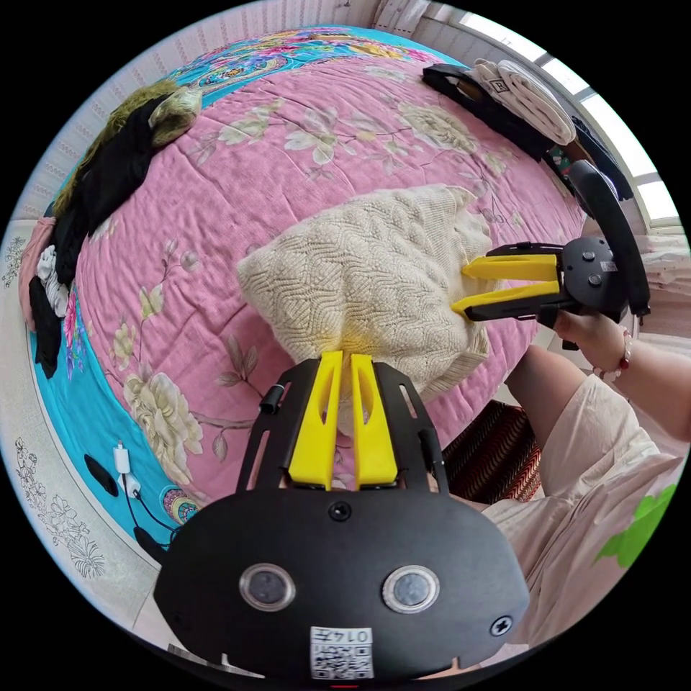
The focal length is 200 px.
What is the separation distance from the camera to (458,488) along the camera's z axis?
500 millimetres

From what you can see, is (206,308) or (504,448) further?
(504,448)

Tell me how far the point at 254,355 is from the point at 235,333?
0.128ft

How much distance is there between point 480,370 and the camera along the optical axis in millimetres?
282

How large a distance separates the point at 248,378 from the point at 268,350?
0.044 metres

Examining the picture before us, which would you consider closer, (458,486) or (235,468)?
(235,468)

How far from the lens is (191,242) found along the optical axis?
21.3 centimetres

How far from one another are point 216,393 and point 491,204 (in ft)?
1.809

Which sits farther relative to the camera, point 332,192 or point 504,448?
point 504,448

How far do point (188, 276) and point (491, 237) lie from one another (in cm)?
47.7

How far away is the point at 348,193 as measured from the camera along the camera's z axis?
0.235 m

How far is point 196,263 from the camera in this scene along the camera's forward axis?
0.219 metres

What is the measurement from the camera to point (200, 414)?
8.96 inches

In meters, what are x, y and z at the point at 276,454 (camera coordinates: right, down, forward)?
(-0.026, 0.037, 0.065)

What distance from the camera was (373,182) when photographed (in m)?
0.239

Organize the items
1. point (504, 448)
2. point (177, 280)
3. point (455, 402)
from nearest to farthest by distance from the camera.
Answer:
point (177, 280) < point (455, 402) < point (504, 448)

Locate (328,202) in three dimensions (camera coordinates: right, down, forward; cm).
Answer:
(-2.6, -20.4, 23.1)

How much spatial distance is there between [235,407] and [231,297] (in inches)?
5.55

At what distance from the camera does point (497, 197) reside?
25.9cm

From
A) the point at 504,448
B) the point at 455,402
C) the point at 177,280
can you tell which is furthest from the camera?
the point at 504,448

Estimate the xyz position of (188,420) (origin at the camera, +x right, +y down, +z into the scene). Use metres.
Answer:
(-0.226, 0.097, 0.224)

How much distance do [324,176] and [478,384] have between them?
0.401 m

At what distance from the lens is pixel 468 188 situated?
25.4 cm
